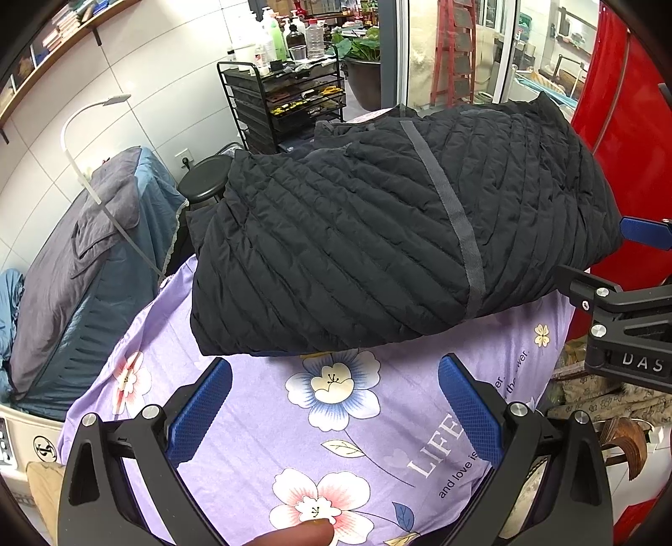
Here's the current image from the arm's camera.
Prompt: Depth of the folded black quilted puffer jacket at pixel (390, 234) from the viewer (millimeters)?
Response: Somewhere near 204 mm.

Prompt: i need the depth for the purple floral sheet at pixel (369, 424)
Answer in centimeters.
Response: 31.8 cm, roughly.

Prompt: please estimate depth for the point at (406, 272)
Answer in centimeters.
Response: The point at (406, 272) sits about 19.2 cm away.

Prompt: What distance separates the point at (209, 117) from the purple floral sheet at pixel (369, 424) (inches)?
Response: About 60.3 in.

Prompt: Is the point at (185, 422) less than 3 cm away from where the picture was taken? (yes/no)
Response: no

